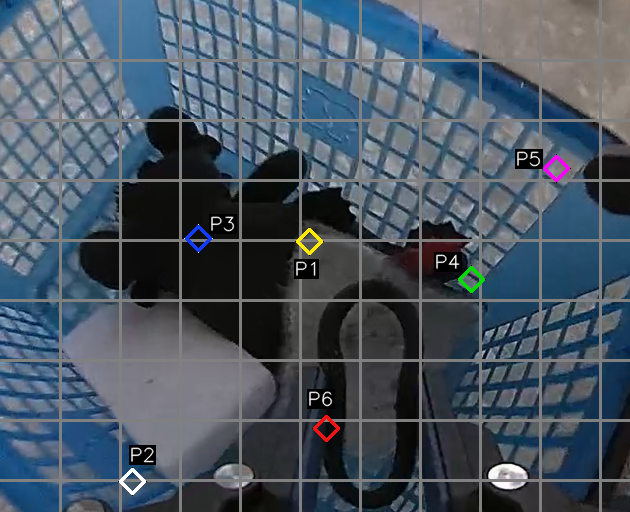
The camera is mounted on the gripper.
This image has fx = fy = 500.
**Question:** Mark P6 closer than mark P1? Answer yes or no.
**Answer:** yes

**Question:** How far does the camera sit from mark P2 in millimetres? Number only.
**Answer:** 148

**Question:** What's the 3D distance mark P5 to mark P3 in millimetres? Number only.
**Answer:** 141

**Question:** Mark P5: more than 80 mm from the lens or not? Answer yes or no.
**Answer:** yes

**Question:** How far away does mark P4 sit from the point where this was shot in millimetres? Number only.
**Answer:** 221

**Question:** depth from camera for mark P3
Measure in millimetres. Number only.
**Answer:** 203

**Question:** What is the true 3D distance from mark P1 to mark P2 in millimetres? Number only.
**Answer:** 108

